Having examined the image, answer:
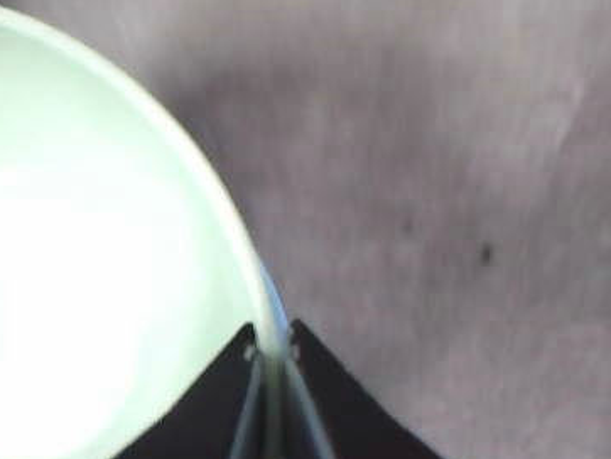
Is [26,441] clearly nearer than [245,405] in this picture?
No

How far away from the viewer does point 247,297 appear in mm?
126

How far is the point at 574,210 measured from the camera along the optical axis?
0.731 feet

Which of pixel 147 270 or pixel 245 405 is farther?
pixel 147 270

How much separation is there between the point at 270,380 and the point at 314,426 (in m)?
0.02

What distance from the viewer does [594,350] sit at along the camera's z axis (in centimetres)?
21.5

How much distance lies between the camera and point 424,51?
0.787ft

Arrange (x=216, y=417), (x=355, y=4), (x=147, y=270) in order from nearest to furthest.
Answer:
(x=216, y=417), (x=147, y=270), (x=355, y=4)

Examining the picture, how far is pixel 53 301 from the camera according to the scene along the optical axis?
6.90 inches

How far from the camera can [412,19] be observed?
0.24 metres

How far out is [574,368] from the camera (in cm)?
21.5

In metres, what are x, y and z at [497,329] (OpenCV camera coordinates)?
(0.054, 0.028, 0.220)

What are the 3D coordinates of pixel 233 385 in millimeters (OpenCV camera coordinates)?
(-10, 22, 106)

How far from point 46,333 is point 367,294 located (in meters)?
0.10

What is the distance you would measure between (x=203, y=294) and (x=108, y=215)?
0.03m

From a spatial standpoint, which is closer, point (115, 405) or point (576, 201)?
point (115, 405)

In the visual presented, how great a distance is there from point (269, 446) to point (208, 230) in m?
0.05

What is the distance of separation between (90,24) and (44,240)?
12.0 centimetres

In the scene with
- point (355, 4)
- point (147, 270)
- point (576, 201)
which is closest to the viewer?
point (147, 270)

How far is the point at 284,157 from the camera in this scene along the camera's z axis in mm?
242

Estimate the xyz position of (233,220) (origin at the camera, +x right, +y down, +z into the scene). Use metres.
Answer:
(-0.012, -0.002, 0.125)

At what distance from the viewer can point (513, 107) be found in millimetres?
231

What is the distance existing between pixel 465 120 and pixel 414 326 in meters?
0.06
